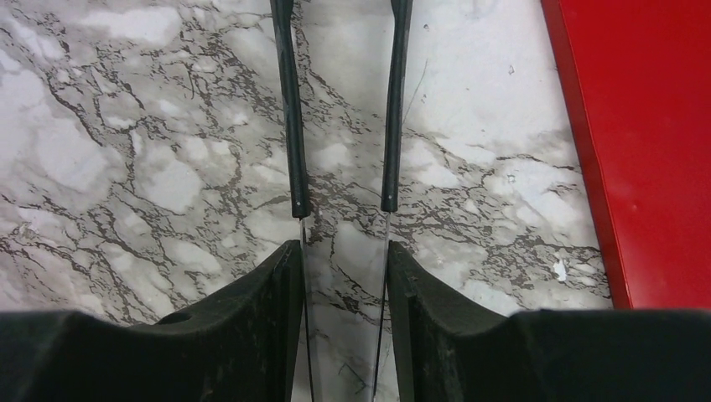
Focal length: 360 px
[request] Distance of point (136, 43) from the lens? Tell me briefly.
[reply] 15.6 cm from the camera.
[request] distance camera point (548, 238)
Tell me briefly.
[reply] Estimated at 16.1 cm.
[request] What's the as-the-crow-flies distance from point (411, 138) to point (625, 182)? Tell me briefly.
[reply] Best guess: 9.9 cm.
[request] Does point (411, 138) fall at a range of less than 30 cm from the camera? Reply YES or NO.
[reply] YES
